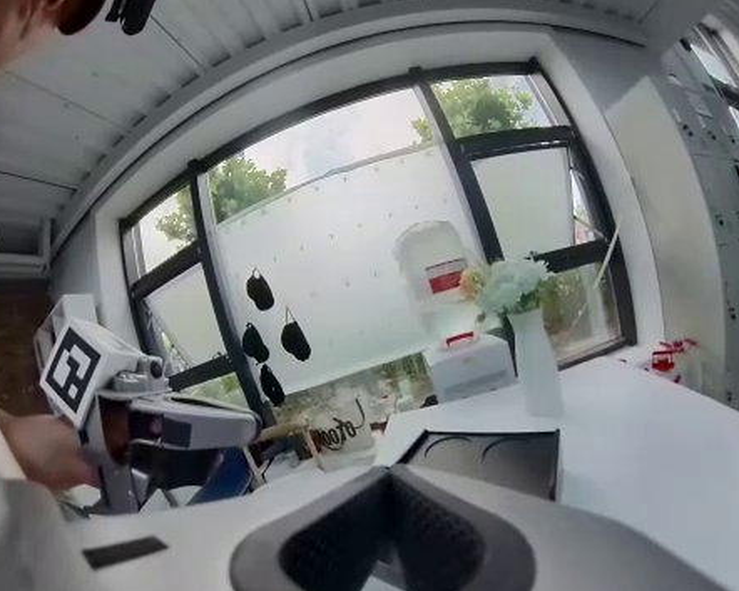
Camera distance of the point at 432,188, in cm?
151.3 cm
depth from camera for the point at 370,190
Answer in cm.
156.6 cm
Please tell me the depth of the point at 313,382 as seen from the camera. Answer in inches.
60.9 in
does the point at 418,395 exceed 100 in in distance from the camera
no
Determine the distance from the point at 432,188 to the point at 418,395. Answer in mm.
1289 mm
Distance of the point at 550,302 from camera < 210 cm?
yes
